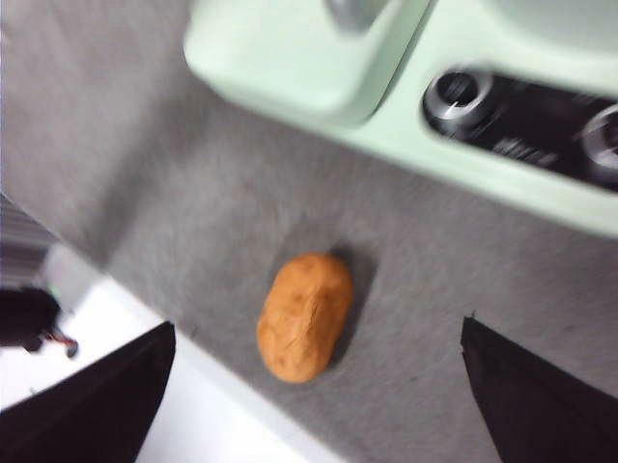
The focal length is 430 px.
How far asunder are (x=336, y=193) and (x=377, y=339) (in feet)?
0.382

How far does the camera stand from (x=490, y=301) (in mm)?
281

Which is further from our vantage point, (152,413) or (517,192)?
(517,192)

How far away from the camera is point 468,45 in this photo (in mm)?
267

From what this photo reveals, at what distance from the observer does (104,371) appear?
92mm

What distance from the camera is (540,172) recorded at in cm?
23.3

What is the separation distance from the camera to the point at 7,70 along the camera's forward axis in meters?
0.616

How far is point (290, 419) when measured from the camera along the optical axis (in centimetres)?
32.6

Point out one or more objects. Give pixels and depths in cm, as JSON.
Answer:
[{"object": "grey table", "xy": [194, 222], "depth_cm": 40.5}, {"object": "potato", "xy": [304, 314], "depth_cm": 28.7}]

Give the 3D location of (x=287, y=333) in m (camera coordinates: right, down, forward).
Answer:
(-0.020, 0.069, 0.290)

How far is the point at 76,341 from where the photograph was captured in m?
0.444

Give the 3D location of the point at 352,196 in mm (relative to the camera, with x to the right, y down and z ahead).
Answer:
(28, -27, 340)

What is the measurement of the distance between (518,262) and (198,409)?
27.3cm

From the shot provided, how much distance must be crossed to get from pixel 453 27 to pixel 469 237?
5.32 inches

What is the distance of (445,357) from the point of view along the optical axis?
287 millimetres

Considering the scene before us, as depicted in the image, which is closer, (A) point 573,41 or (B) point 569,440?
(B) point 569,440

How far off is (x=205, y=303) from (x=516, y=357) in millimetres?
320

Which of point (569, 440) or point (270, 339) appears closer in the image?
point (569, 440)
